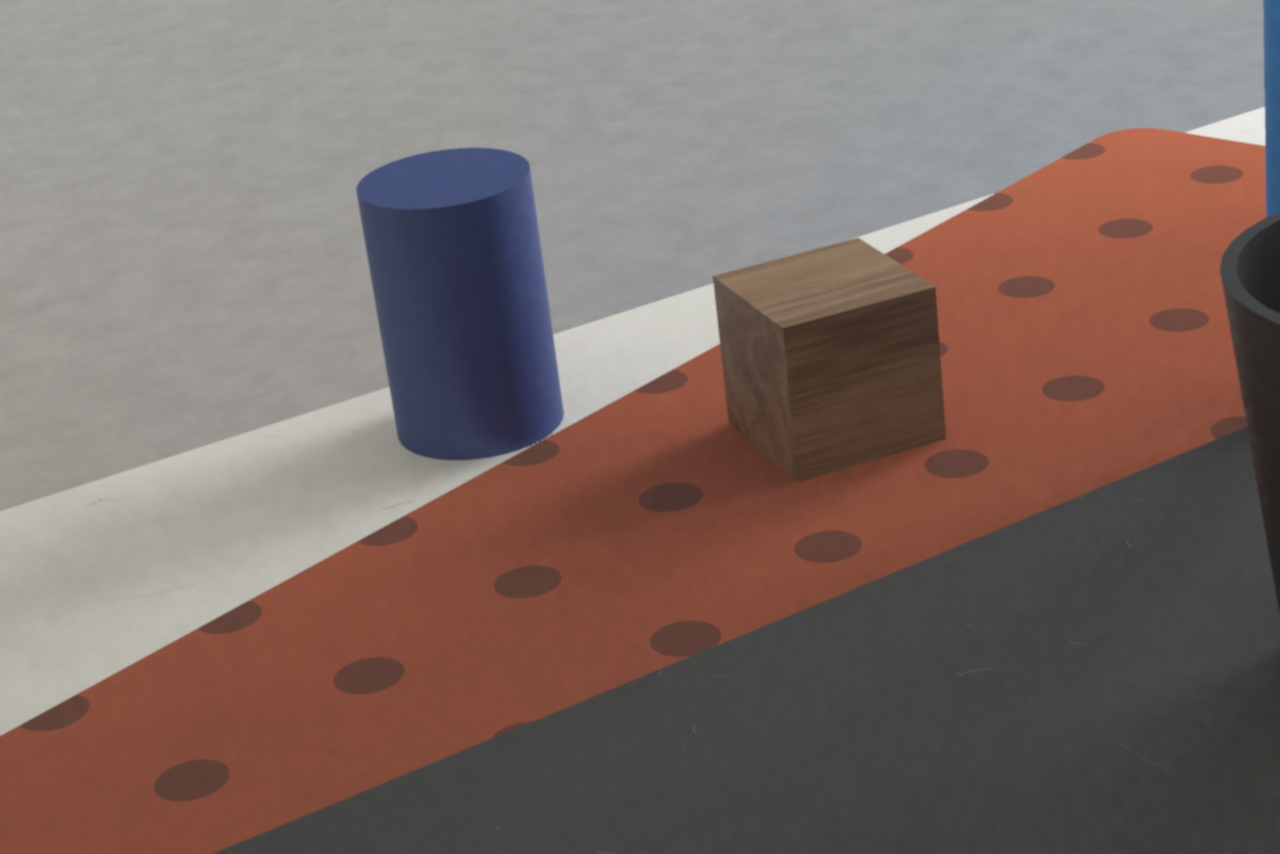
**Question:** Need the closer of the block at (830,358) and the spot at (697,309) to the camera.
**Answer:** the block at (830,358)

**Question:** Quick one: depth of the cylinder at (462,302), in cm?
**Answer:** 67 cm

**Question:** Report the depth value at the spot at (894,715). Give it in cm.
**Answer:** 53 cm

